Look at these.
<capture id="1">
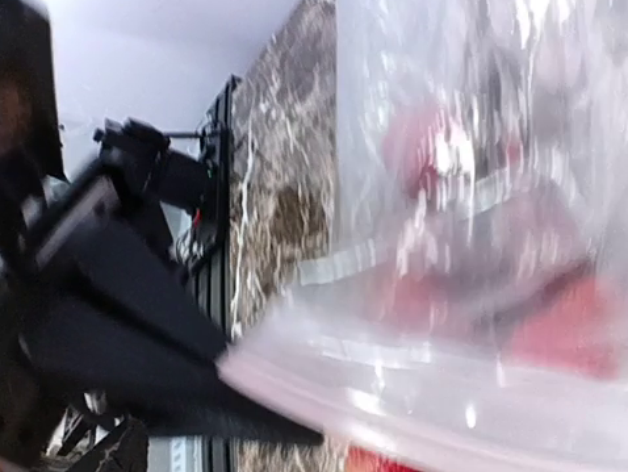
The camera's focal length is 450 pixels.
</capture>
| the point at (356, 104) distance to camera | 296 millimetres |
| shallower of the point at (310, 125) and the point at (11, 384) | the point at (11, 384) |
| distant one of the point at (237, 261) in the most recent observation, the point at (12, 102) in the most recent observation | the point at (237, 261) in the most recent observation |
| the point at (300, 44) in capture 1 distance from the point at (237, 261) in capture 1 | 241 millimetres |
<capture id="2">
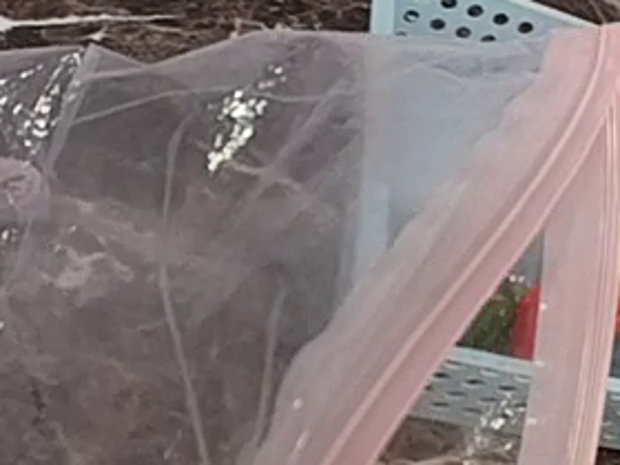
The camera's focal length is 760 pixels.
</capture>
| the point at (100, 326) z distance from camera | 303 millimetres |
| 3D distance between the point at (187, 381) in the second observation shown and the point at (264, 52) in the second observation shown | 173 millimetres |
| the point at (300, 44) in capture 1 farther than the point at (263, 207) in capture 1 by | 63 millimetres |
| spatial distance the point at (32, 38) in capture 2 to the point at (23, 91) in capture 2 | 53 millimetres |
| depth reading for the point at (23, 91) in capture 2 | 344 millimetres |
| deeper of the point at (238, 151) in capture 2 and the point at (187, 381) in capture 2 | the point at (238, 151) in capture 2 |
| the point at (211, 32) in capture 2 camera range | 416 millimetres |
